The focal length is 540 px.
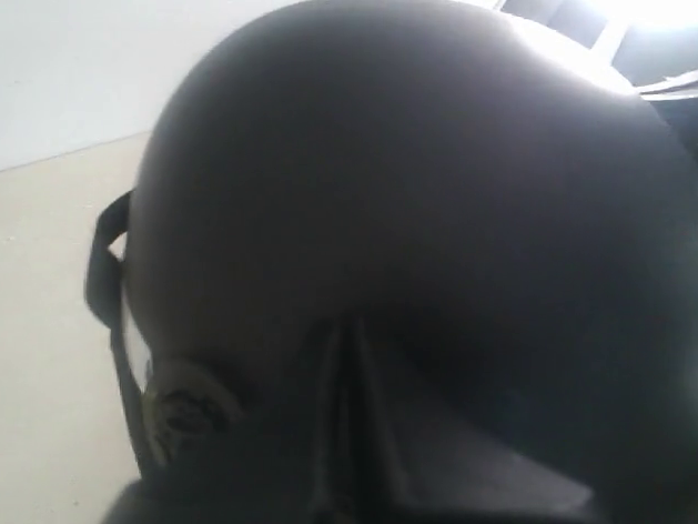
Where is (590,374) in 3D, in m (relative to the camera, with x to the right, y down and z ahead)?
(0.048, 0.022, 0.111)

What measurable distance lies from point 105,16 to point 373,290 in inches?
24.49

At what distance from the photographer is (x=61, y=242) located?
593 millimetres

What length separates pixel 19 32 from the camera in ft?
1.777

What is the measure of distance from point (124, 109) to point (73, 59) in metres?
0.110

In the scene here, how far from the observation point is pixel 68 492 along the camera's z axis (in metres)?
0.403

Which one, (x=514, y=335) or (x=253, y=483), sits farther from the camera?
(x=514, y=335)

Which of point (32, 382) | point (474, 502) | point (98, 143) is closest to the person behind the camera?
point (474, 502)

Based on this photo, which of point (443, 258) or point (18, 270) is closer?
point (443, 258)

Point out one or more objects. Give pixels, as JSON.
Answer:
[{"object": "strap", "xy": [102, 263]}, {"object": "pivot disc", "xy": [186, 401]}]

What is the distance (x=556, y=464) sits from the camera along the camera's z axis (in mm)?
112

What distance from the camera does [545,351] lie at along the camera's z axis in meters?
0.110

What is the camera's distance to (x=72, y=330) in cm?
51.1

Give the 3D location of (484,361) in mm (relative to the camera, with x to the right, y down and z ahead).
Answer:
(27, 20, 110)

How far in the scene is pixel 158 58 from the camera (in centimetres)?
68.8

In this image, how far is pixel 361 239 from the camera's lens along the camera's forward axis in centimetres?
11.4

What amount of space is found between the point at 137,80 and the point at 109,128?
0.250ft

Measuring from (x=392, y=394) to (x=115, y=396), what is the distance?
454mm
